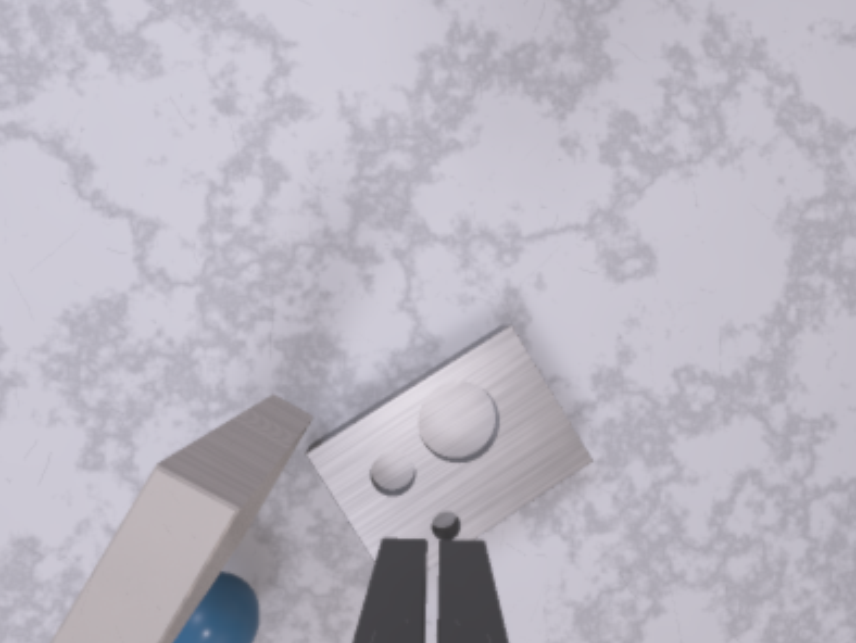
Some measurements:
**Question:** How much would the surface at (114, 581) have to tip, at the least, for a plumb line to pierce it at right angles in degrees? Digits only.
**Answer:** 0

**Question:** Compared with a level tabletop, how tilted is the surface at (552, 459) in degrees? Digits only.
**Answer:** 0

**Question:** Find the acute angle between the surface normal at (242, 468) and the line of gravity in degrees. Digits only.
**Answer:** 90

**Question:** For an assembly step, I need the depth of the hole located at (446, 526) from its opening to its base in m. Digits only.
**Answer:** 0.016

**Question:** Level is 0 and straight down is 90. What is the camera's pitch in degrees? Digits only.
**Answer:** 86

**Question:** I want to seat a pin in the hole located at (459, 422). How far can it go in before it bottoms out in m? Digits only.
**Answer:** 0.011

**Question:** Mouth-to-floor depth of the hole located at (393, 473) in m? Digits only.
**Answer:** 0.010

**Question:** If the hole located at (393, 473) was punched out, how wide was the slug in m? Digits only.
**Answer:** 0.020

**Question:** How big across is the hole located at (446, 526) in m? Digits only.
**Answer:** 0.013

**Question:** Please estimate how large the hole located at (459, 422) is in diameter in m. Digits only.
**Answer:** 0.037

